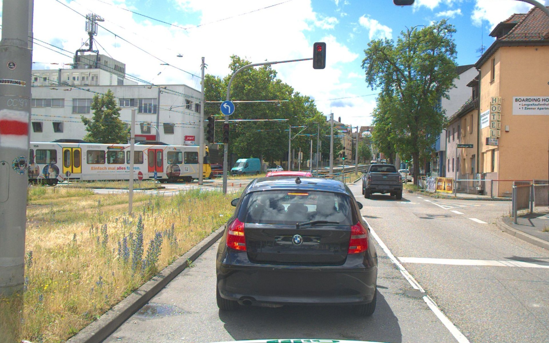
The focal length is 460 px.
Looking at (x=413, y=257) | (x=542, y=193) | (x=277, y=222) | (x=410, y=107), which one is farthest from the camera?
(x=410, y=107)

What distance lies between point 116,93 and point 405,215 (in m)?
63.3

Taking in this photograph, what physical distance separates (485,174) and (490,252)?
22.9m

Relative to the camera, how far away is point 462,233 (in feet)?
38.2

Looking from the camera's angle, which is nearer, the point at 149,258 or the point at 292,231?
the point at 292,231

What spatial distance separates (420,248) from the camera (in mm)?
9323

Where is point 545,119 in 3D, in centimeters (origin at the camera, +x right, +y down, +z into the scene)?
(1510, -268, 2619)

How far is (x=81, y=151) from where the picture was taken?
1618 inches

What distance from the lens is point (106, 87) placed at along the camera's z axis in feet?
233

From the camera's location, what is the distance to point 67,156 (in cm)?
3827

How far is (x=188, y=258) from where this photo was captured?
23.8 feet

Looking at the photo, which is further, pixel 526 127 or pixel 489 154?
pixel 489 154

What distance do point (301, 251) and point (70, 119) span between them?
250 feet

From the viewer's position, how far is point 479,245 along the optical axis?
988 centimetres

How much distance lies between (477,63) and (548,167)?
28.5 feet

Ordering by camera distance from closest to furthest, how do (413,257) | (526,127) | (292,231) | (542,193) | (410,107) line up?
(292,231)
(413,257)
(542,193)
(526,127)
(410,107)

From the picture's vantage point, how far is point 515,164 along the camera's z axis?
2648 centimetres

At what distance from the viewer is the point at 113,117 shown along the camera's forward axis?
6299 cm

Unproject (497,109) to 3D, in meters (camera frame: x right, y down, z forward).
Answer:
(12.49, -3.24, 26.32)

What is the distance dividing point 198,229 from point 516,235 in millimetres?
7614

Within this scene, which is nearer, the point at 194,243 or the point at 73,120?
the point at 194,243

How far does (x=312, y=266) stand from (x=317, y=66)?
1509 cm

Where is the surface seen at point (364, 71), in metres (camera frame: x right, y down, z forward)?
(7.17, -7.75, 38.65)
